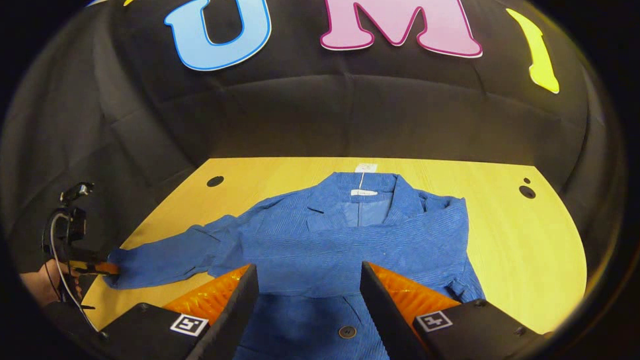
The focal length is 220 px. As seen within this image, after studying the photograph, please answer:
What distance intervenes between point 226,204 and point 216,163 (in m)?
0.283

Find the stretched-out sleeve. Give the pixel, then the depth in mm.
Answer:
(168, 260), 317 mm

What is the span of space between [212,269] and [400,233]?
0.321m

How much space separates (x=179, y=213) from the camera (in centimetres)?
46.1

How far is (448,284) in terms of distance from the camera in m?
0.217

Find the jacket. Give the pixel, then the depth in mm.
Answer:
[340, 254], 296 mm

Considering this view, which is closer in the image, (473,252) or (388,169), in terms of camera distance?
(473,252)

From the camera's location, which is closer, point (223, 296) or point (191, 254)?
point (223, 296)

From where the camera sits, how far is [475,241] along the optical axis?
0.929 feet

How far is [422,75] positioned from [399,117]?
0.137 metres

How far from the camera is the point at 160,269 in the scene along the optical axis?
0.295 m

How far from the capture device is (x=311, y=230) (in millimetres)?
366

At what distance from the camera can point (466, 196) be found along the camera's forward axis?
39.2 centimetres

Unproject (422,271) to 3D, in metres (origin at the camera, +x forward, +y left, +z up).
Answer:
(0.237, -0.141, -0.137)

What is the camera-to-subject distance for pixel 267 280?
26.5 centimetres

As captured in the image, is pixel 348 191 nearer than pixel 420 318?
No

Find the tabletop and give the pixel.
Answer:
[525, 241]

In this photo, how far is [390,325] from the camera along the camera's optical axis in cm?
8.0

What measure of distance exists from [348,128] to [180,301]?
0.529m

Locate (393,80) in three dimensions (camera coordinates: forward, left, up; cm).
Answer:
(40.9, -16.9, 25.2)
